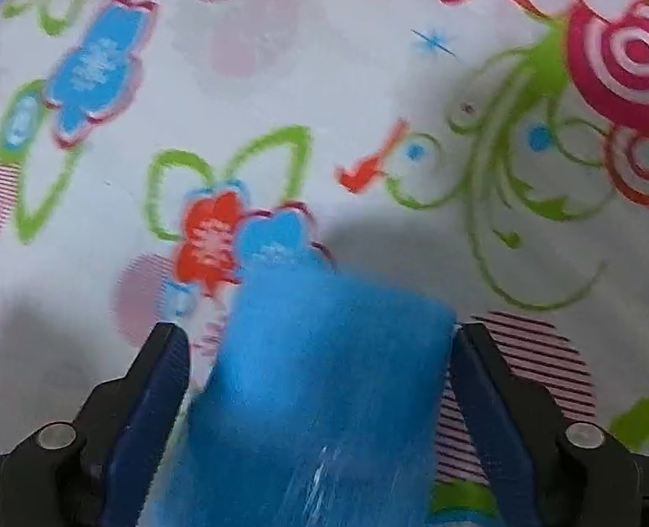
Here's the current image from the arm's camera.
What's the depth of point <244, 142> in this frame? roughly 19.4 cm
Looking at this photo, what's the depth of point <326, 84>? roughly 18.5 cm
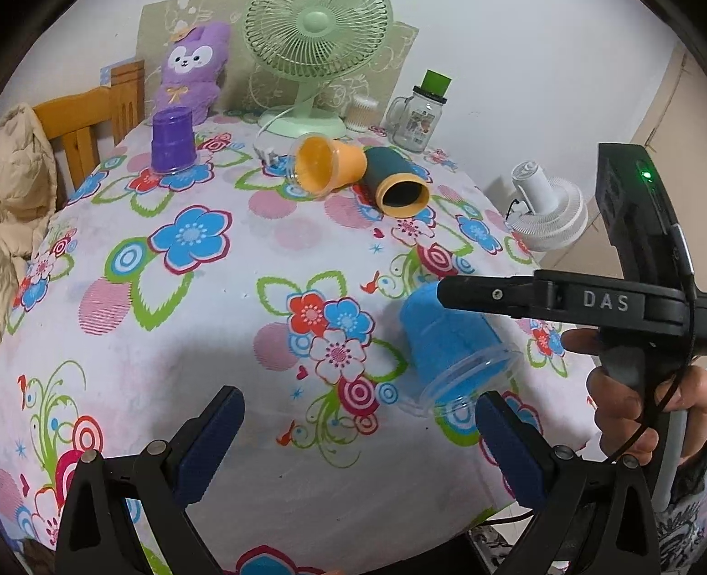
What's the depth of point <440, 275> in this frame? roughly 28.9 cm
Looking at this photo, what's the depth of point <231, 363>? roughly 17.1 cm
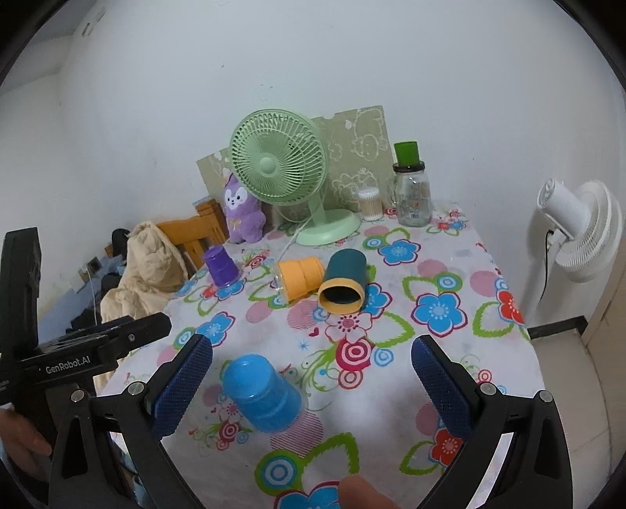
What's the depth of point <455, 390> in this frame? roughly 6.6 cm
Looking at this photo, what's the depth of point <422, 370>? roughly 9.5 cm
